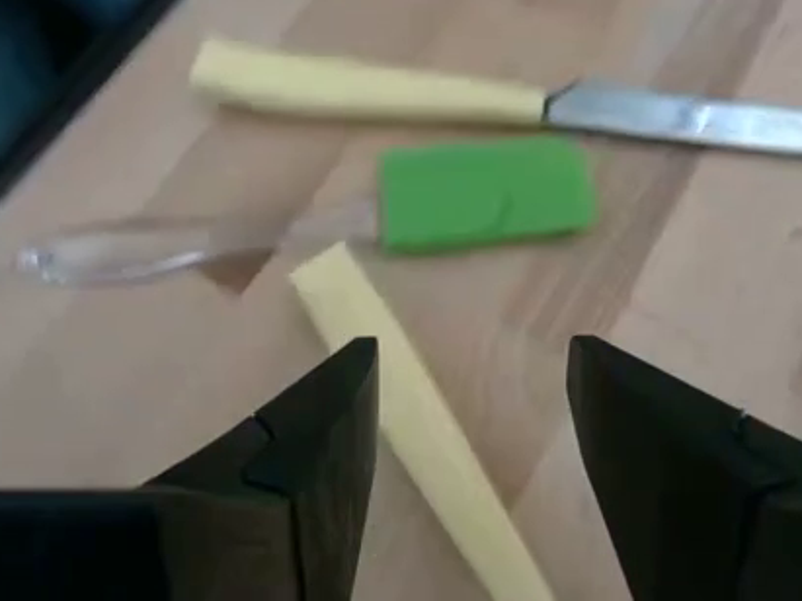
From the camera's spot, on which side of the green-headed spatula at 488,194 should I tell someone to look for the cream-handled knife at 367,88, right or left? Format: JSON
Answer: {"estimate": "left"}
If the photo is trimmed a little at a time from the bottom, which of the green-headed spatula at 488,194 or the cream-handled knife at 367,88 gets cut off first? Format: JSON
Answer: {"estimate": "the green-headed spatula"}
